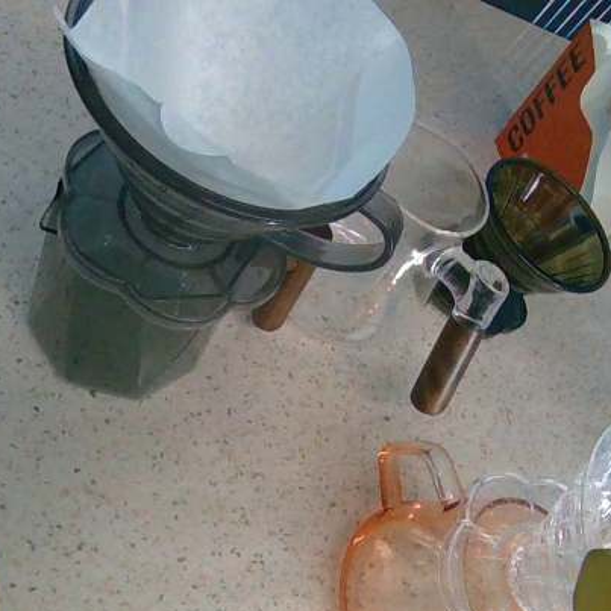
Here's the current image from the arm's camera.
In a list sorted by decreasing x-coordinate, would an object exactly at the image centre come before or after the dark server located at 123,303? Before
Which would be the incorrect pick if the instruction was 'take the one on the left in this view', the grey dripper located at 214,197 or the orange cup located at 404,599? The orange cup
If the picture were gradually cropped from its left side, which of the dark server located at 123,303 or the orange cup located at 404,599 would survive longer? The orange cup
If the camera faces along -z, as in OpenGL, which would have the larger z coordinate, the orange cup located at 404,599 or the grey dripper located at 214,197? The grey dripper
